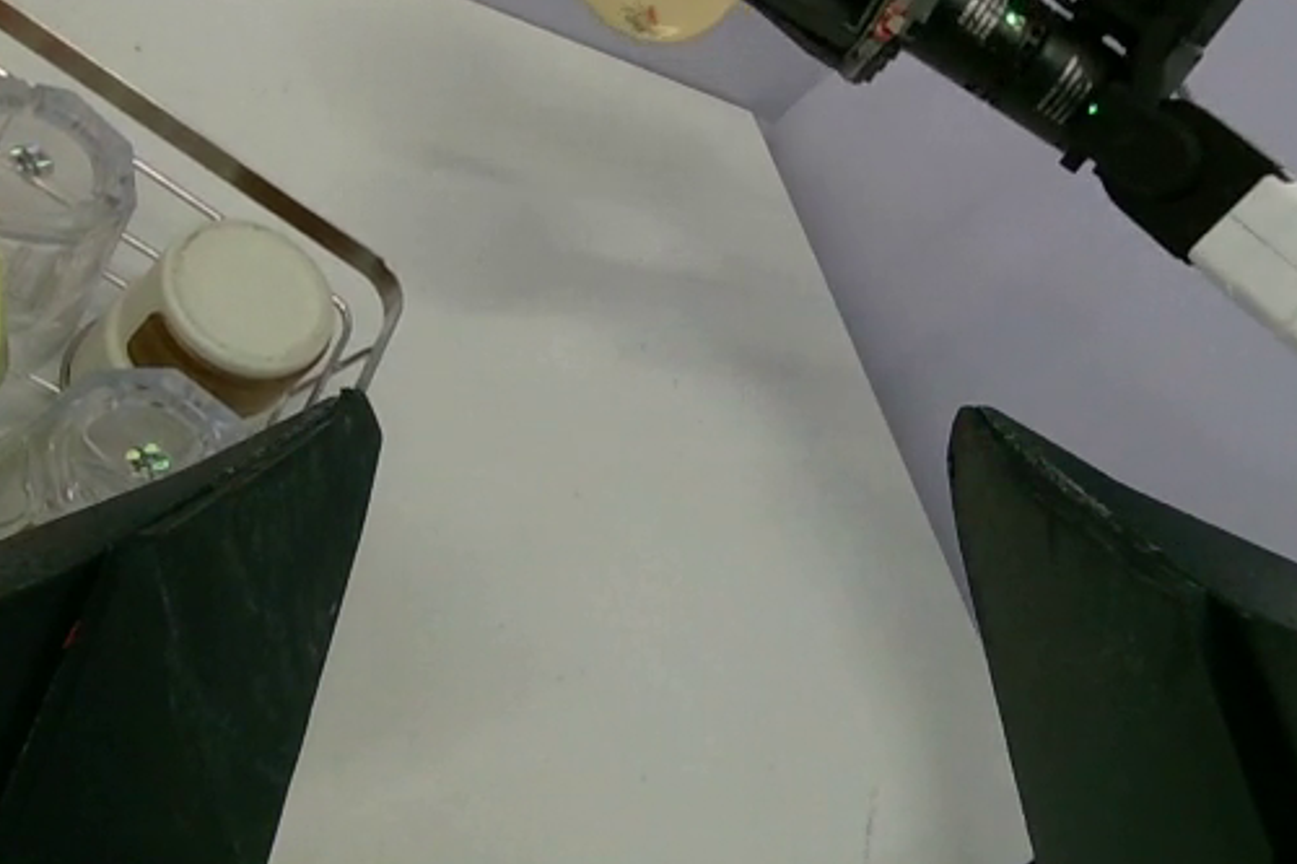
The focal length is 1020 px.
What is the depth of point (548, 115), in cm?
77.1
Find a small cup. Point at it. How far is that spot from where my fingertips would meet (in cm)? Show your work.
Where the fingertips would meet: at (658, 423), depth: about 14.9 cm
Small cup: at (232, 310), depth: about 35.8 cm
Forward = object depth - fingertip depth = 35.8 - 14.9 = 20.9 cm
Right of the fingertips: about -15.9 cm
Down from the fingertips: about -1.5 cm
Distance = sqrt(forward^2 + right^2 + down^2) = sqrt(20.9^2 + (-15.9)^2 + (-1.5)^2) = 26.3 cm
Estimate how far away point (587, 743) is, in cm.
50.6
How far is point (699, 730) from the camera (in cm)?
56.3
